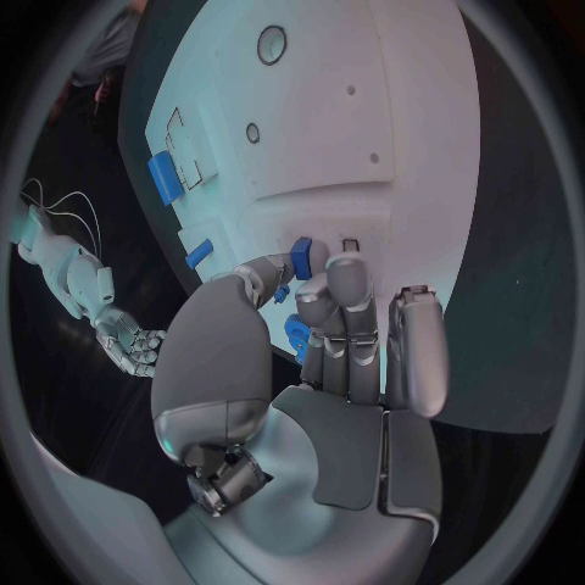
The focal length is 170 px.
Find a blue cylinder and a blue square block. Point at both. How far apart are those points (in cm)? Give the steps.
Blue cylinder: pixel (206, 249), depth ≈ 19.1 cm
Blue square block: pixel (161, 165), depth ≈ 14.8 cm
Difference in the image plane ≈ 10.5 cm
Depth difference = 19.1 − 14.8 = 4.3 cm
Distance = √(difference in the image plane² + depth difference²) = √(10.5² + 4.3²) = 11.3 cm
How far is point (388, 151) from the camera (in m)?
0.063
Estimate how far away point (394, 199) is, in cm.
8.0
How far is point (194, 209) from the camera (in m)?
0.197
